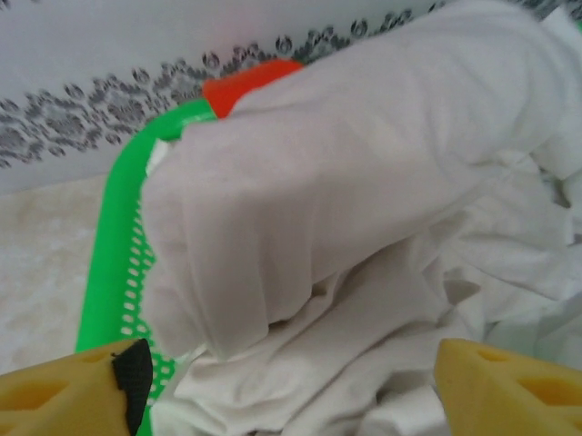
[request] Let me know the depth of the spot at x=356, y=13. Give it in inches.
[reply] Depth: 10.4 in.
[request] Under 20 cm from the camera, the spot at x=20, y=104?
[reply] no
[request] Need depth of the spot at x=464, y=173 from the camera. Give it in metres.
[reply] Looks like 0.144 m.
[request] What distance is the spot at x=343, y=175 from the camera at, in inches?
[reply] 5.1 in from the camera.
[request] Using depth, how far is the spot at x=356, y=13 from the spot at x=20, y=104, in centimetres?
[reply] Roughly 28.5 cm in a straight line.
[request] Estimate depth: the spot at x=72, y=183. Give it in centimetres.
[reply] Looks like 38.0 cm.
